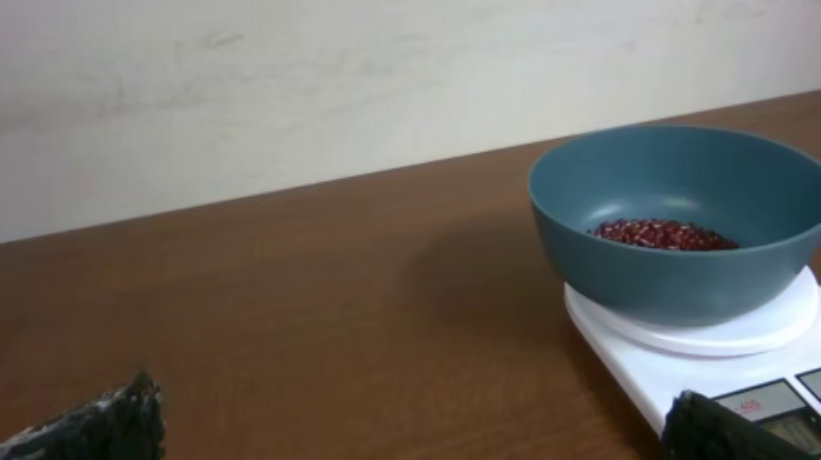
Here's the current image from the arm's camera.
Report fingertip-to-white scale at [805, 365] range.
A) 20 inches
B) 11 inches
=> B)
How far forward must the end effector still travel before its fingertips come level with the blue bowl at [723, 180]?
A) 3 inches
B) 6 inches
C) 21 inches
D) 11 inches
=> D)
From the wrist camera view, is the blue bowl at [723, 180] on the gripper's left side?
A) No
B) Yes
=> A)
